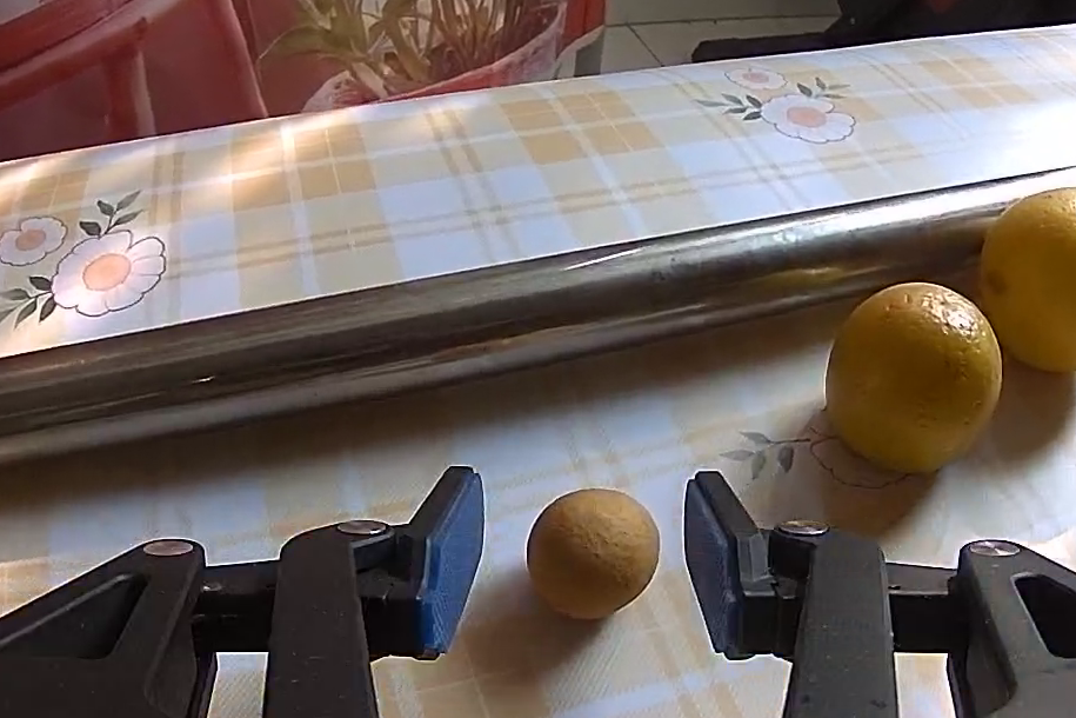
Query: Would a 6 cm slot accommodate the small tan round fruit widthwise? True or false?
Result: true
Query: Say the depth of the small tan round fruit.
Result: roughly 17.1 cm
